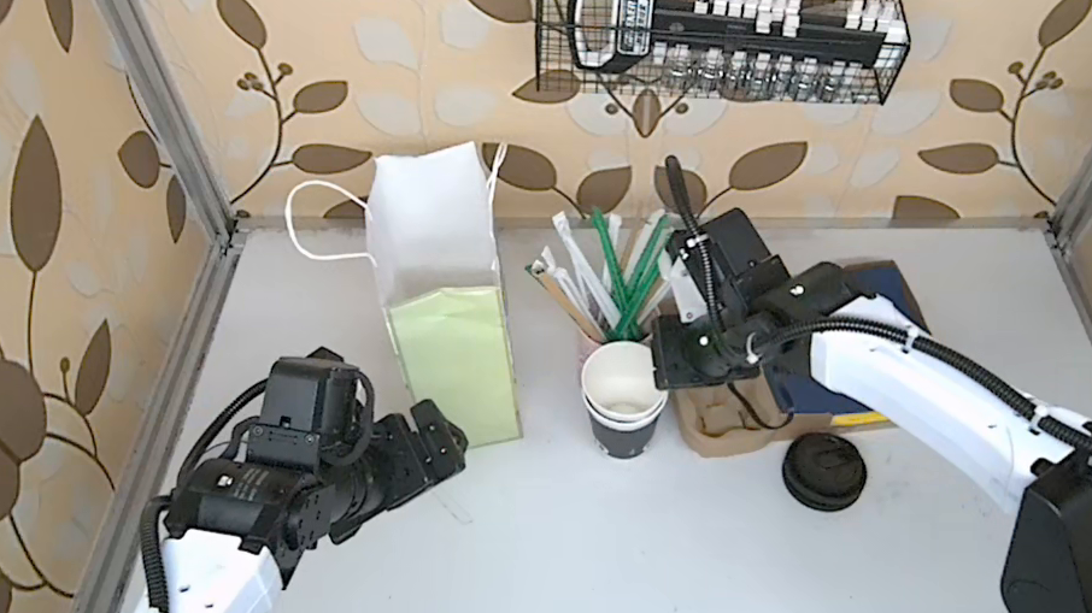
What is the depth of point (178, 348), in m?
1.160
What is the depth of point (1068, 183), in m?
1.202
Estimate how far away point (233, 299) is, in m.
1.154
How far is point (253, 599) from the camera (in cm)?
51.2
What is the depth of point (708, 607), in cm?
88.9
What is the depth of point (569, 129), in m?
1.139
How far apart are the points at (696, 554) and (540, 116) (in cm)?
56.6
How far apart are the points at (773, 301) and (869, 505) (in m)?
0.417
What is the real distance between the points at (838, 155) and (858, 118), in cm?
6.2
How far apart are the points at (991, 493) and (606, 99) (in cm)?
71.9
